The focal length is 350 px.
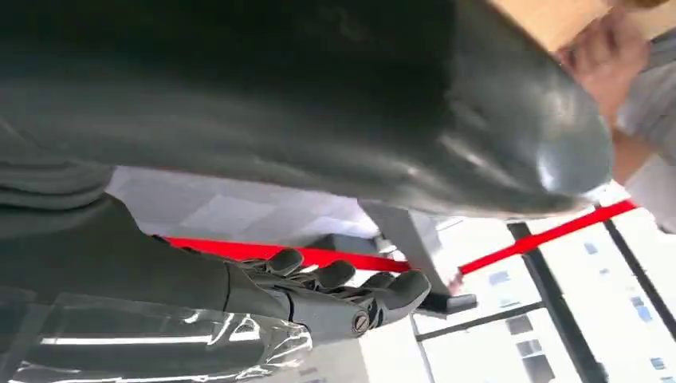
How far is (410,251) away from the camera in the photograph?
4.024 feet

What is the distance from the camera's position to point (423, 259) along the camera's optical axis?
1192 mm

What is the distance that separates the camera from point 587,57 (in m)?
0.49

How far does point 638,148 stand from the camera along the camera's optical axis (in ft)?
2.46

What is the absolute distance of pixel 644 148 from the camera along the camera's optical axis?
2.460ft

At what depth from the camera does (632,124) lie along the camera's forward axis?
841mm

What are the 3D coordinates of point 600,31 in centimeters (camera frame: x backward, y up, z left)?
(-46.8, 22.3, -36.0)

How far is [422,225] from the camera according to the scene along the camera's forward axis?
130.2 cm

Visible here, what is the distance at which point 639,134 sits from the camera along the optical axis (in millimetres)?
821

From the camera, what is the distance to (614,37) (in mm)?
469
